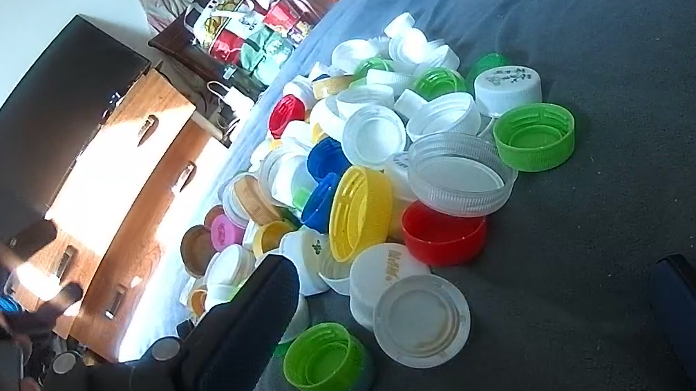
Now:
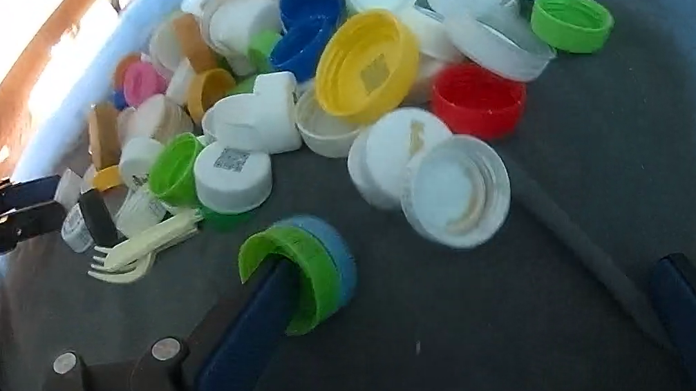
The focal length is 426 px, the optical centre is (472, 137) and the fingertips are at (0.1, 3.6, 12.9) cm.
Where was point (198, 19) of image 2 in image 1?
[255, 179]
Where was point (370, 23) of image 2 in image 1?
[357, 180]
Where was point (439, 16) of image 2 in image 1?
[413, 162]
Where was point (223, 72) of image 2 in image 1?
[280, 223]
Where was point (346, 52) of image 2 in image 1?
[348, 205]
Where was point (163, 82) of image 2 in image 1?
[240, 231]
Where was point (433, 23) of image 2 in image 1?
[406, 170]
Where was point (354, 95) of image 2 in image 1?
[354, 242]
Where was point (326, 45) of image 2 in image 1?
[333, 200]
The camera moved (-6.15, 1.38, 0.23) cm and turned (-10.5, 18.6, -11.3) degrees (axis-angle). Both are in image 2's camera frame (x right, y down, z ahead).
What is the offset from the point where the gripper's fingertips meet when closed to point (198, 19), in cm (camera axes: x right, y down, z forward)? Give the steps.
In image 1: (255, 179)
Lens distortion: too large to triangulate
Estimated depth ≈ 18.1 cm
Right of the camera ≈ -14.2 cm
Down from the camera ≈ -6.1 cm
From the fingertips = (right, down, depth) - fingertips = (-14.2, -6.1, 18.1) - (0.1, 3.6, 12.9) = (-14.3, -9.7, 5.2) cm
Between the fingers? no
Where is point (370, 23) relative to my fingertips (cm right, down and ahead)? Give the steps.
In image 1: (357, 180)
Lens distortion: small
Corrected for the turn = (357, 180) rotated by (10.5, -18.6, 11.3) degrees = (188, 59)
Shift in x = 188 - 370 = -182 px
Pixels from centre = 188 - 472 = -284 px
Depth = (focal length · move right - pixels from centre · move ahead) / shift = (426 · (-6.15) - (-284) · 0.23) / (-182) = (-2619.9 - (-65.32)) / (-182) = -2554.58 / (-182) = 14.0 cm
Right of the camera ≈ -3.5 cm
Down from the camera ≈ -3.9 cm
From the fingertips = (right, down, depth) - fingertips = (-3.5, -3.9, 14.0) - (0.1, 3.6, 12.9) = (-3.6, -7.5, 1.1) cm
Between the fingers? no
